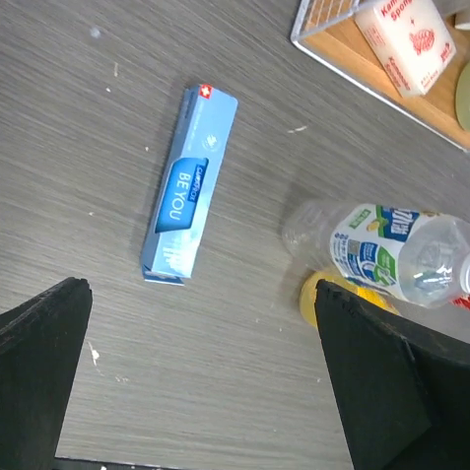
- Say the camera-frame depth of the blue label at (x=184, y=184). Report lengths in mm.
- 329 mm
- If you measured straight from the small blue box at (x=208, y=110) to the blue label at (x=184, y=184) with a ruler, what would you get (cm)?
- 6.3 cm
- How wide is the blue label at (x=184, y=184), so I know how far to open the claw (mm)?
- 28 mm
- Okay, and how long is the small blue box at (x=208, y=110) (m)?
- 0.168 m
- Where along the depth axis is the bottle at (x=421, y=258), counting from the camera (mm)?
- 264 mm
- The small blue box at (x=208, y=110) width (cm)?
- 4.4 cm
